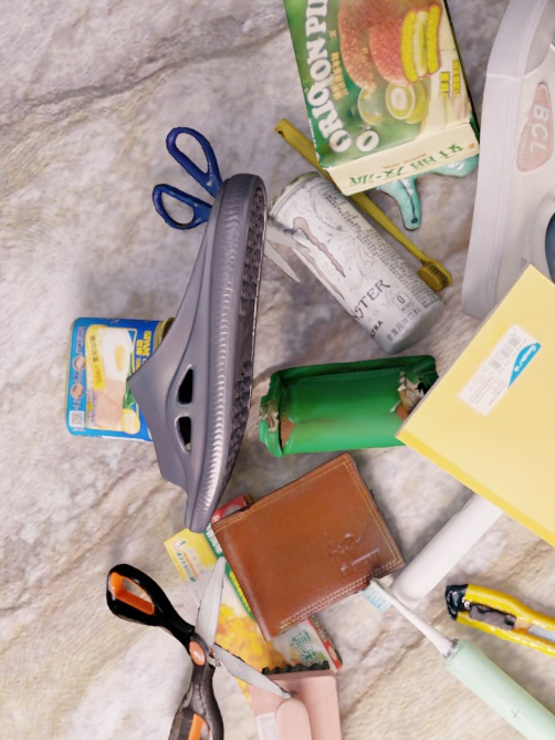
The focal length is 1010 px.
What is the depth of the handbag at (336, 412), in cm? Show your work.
Edge pixels: (259, 405), (431, 387)
Actual span parallel to the image plane ≈ 12.6 cm
Span in pixels = √((431 − 259)² + (405 − 387)²) = 173 px
Depth = focal length × actual span ÷ span in pixels = 1010 × 12.6 ÷ 173 = 73.6 cm
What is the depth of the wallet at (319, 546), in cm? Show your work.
Edge pixels: (237, 582), (378, 506)
Actual span parallel to the image plane ≈ 12.2 cm
Span in pixels = √((378 − 237)² + (582 − 506)²) = 160 px
Depth = focal length × actual span ÷ span in pixels = 1010 × 12.2 ÷ 160 = 77.0 cm
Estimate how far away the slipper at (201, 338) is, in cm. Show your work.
Edge pixels: (230, 176), (196, 531)
Actual span parallel to the image plane ≈ 26.3 cm
Span in pixels = √((230 − 196)² + (531 − 176)²) = 357 px
Depth = focal length × actual span ÷ span in pixels = 1010 × 26.3 ÷ 357 = 74.4 cm
